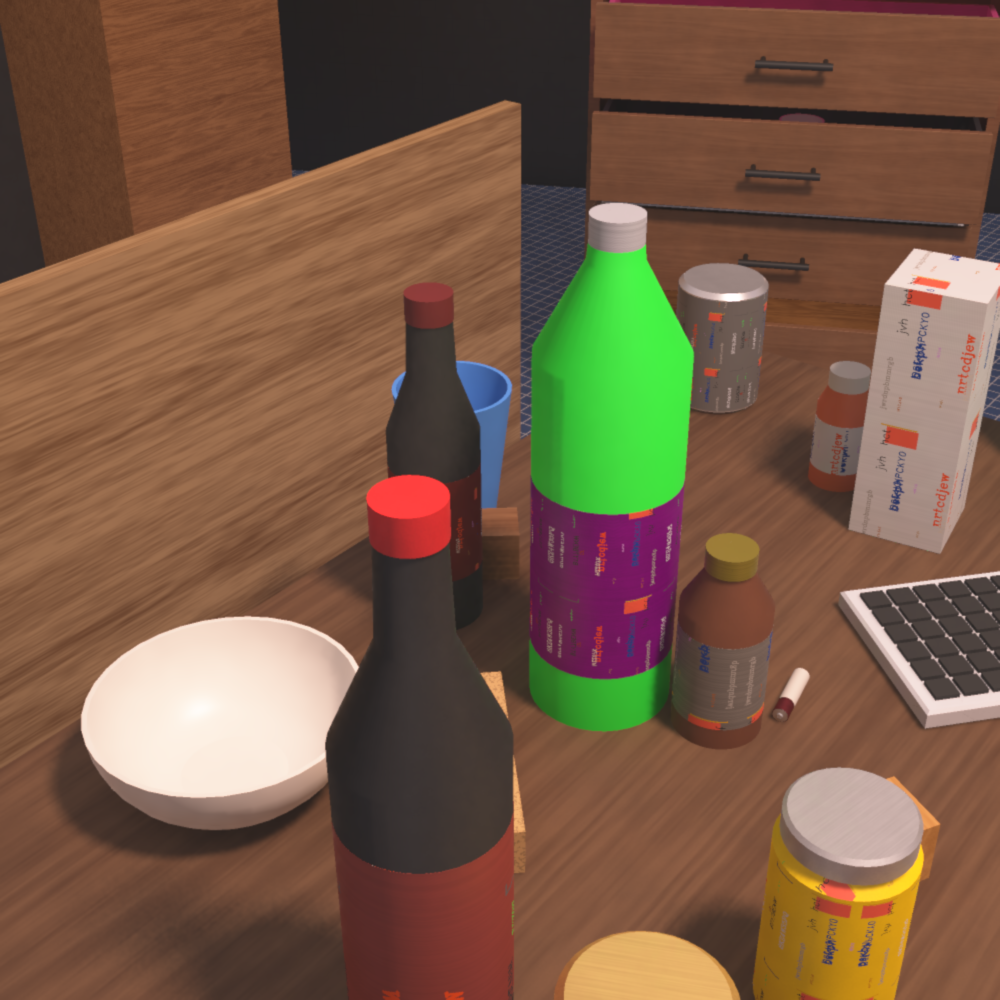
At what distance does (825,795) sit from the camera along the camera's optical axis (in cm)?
62.6

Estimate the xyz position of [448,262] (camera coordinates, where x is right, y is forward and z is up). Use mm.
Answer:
(-50, 1363, 230)

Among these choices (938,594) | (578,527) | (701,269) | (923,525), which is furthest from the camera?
(701,269)

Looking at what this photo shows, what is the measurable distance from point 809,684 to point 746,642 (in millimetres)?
113

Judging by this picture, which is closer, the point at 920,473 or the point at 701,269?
the point at 920,473

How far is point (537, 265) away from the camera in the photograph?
3.17 m

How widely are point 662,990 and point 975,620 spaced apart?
0.45 meters

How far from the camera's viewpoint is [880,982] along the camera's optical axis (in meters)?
0.63

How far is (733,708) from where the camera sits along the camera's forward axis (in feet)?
2.69

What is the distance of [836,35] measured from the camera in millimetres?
1942

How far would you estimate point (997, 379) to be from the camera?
8.773 feet

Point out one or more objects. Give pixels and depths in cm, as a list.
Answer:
- bottle (607, 484): 76.0 cm
- can (723, 334): 115.2 cm

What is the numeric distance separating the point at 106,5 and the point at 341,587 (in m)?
1.75

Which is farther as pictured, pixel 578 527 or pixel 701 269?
pixel 701 269

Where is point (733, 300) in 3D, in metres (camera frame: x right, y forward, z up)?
(0.189, 1.136, 0.161)

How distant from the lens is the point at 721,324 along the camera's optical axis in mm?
1147

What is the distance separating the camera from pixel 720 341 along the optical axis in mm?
1155

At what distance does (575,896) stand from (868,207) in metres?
1.54
